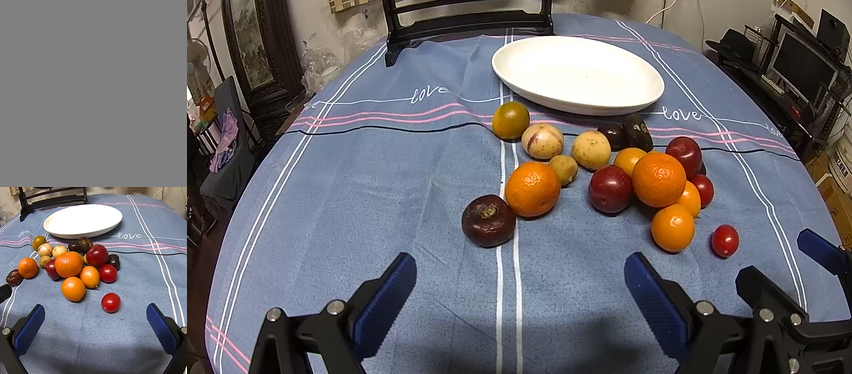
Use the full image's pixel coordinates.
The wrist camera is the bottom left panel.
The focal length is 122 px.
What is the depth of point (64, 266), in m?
0.19
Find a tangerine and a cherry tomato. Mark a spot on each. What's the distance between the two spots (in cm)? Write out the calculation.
Tangerine: pixel (73, 289), depth ≈ 18.0 cm
Cherry tomato: pixel (110, 302), depth ≈ 17.0 cm
Difference in the image plane ≈ 5.8 cm
Depth difference = 18.0 − 17.0 = 1.0 cm
Distance = √(difference in the image plane² + depth difference²) = √(5.8² + 1.0²) = 5.9 cm
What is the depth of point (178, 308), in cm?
16.4
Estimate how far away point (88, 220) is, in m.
0.40
